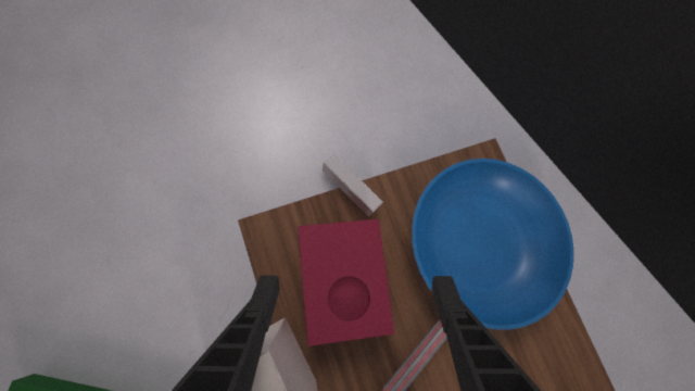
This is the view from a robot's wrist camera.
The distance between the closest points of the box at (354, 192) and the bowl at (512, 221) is 0.026 m.
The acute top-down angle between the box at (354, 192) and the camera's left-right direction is 44 degrees.
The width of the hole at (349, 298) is 0.028 m.
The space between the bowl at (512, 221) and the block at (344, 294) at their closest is 0.026 m.
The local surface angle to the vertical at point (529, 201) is 43 degrees.
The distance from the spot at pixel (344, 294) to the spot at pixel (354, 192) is 0.080 m.
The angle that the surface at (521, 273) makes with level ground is 28 degrees.
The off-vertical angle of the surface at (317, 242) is 90 degrees.
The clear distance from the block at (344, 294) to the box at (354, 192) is 0.010 m.
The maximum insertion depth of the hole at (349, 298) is 0.007 m.
